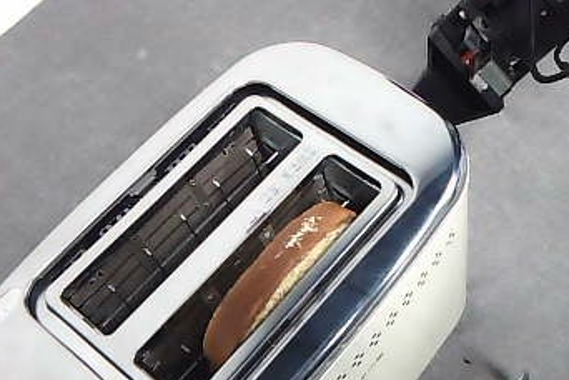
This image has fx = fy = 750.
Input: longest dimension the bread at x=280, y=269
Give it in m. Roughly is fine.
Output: 0.10 metres
